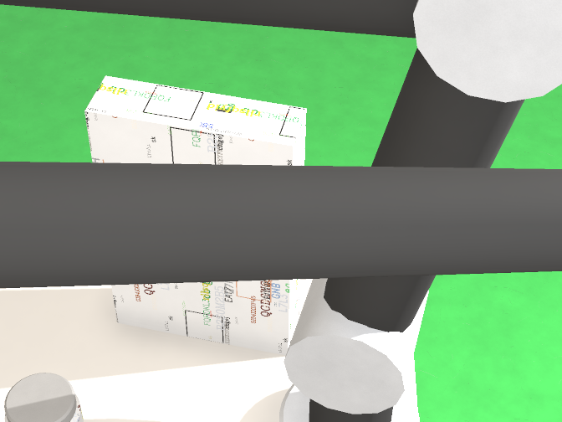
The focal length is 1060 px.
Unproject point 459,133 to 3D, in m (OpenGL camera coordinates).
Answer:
(0.117, 0.051, -0.690)

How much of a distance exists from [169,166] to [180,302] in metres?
0.695

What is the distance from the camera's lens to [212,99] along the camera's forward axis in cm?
94.3

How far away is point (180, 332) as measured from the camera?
3.677ft

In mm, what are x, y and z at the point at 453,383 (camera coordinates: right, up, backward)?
(344, -342, -2094)

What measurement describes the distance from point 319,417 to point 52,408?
24.0 centimetres

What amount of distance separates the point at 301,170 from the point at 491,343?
71.74 inches

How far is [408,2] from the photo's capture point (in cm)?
63.4

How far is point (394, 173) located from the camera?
1.406 feet

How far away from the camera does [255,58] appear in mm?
2849

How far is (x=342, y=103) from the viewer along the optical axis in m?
2.717

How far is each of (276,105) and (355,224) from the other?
1.766ft

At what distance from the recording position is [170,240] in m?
0.384

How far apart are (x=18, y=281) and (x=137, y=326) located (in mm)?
762

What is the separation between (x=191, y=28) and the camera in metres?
2.941

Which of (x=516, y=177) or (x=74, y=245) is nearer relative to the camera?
(x=74, y=245)

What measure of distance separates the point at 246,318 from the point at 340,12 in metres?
0.488

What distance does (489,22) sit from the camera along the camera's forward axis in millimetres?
607

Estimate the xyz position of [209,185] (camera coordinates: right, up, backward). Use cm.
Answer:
(-2.7, 1.0, -39.4)
